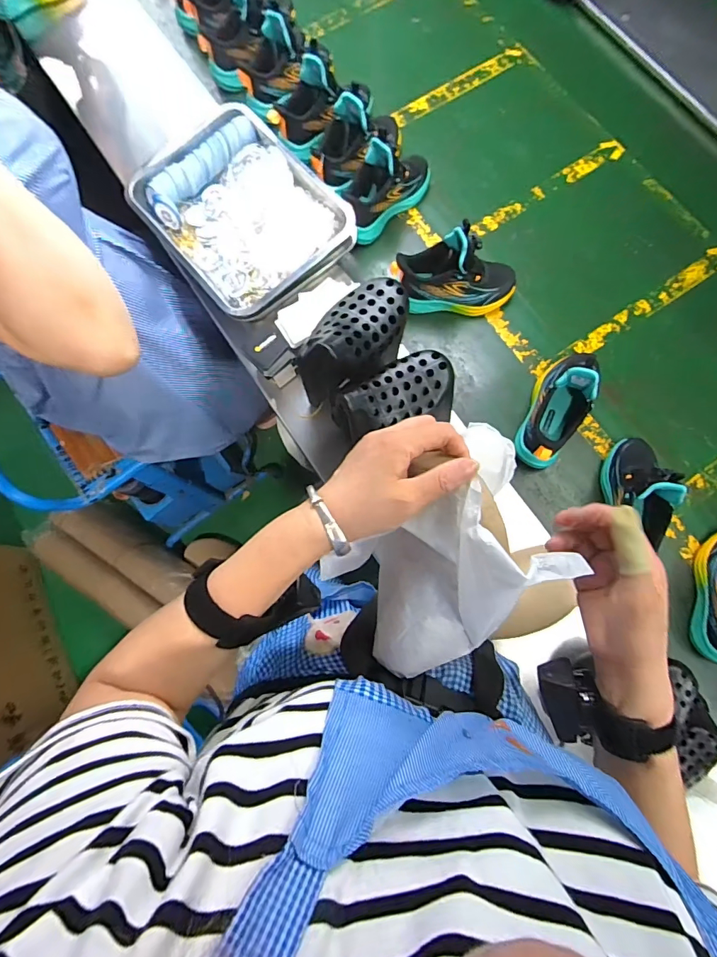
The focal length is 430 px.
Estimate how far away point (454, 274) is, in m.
0.67
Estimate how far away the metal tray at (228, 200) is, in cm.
72.5
